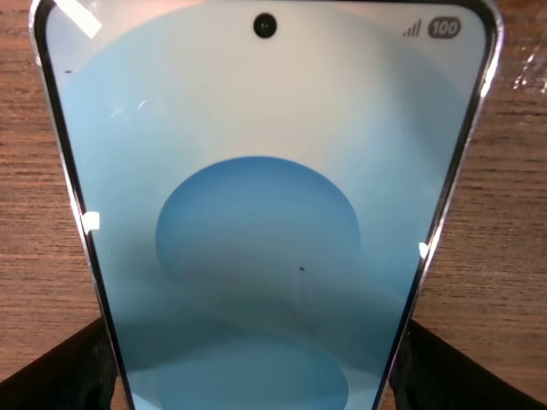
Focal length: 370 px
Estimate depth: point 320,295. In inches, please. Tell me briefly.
In camera coordinates, point 320,295 has a depth of 3 inches.
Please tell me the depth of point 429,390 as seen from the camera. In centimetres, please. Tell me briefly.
Point 429,390 lies at roughly 8 centimetres from the camera.
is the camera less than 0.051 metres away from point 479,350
No.
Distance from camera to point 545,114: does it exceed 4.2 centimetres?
Yes.
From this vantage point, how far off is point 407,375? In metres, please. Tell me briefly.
From the lens, point 407,375 is about 0.09 metres away.
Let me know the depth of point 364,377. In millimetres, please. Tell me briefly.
Point 364,377 appears at a camera distance of 90 millimetres.
